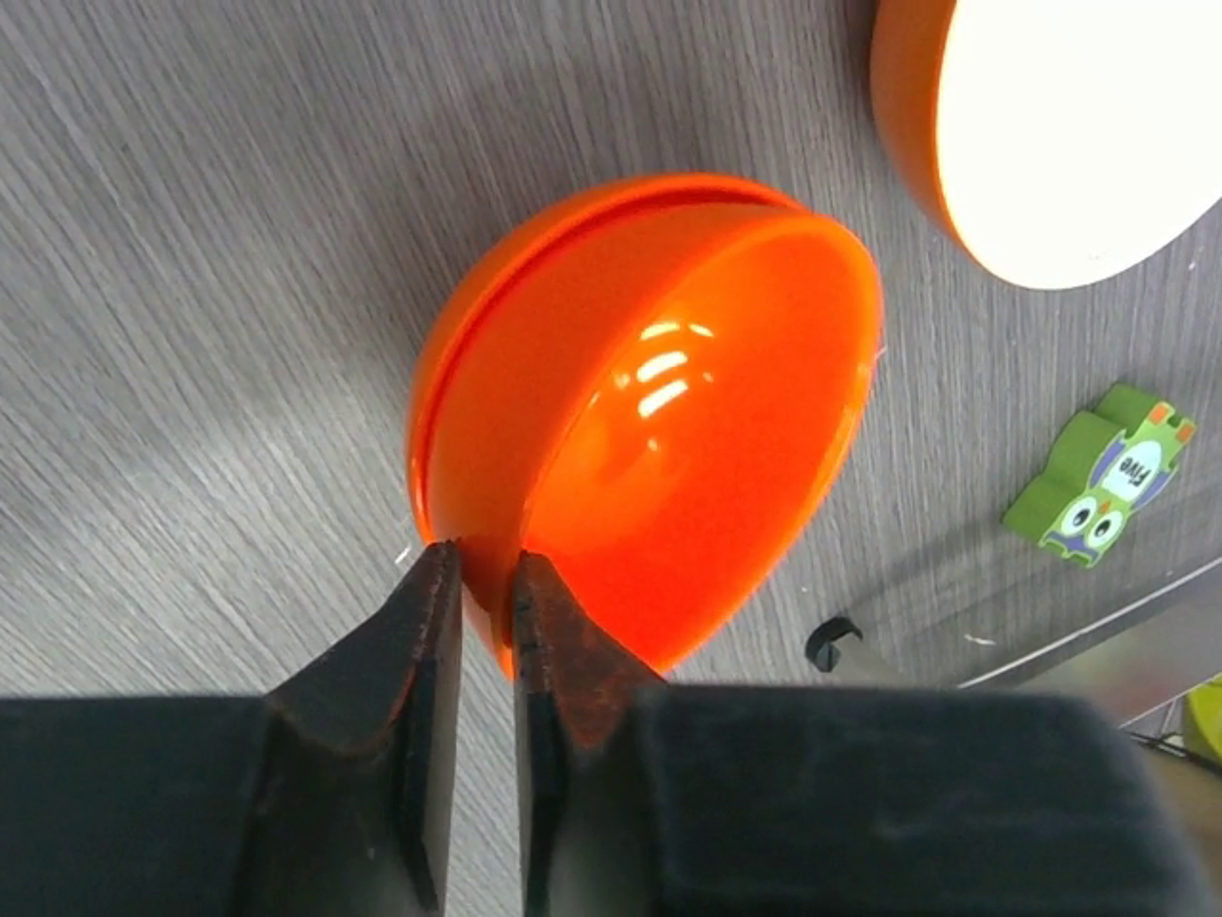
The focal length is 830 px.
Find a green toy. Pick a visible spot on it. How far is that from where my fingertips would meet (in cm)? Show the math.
Where the fingertips would meet: pixel (482, 562), depth ~ 14.9 cm
Green toy: pixel (1112, 459), depth ~ 31.4 cm
Forward = object depth - fingertip depth = 31.4 - 14.9 = 16.5 cm
Right of the fingertips ~ 24.0 cm
Down from the fingertips ~ -1.9 cm
Total distance = sqrt(forward**2 + right**2 + down**2) = sqrt(16.5**2 + 24.0**2 + (-1.9)**2) = 29.2 cm
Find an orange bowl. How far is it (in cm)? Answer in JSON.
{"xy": [640, 386], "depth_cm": 19.8}
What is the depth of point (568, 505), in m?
0.197
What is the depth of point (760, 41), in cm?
20.5
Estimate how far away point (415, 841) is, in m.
0.078
